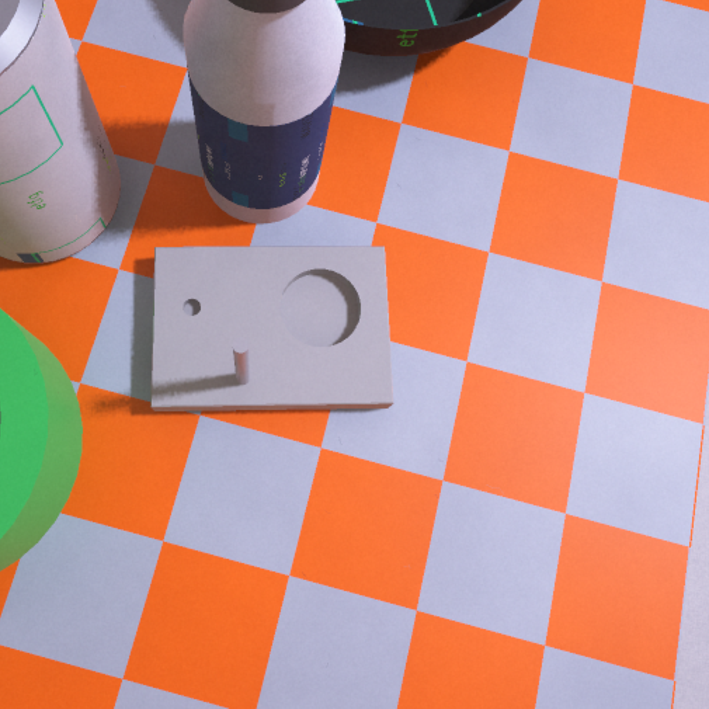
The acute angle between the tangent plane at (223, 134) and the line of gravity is 0°.
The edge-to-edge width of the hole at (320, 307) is 3.2 cm.
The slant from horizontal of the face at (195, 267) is 0°.
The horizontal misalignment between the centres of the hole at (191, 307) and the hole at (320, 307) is 5.0 cm.
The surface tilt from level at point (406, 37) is 88°.
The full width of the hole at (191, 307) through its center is 0.7 cm.
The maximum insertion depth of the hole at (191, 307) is 0.4 cm.
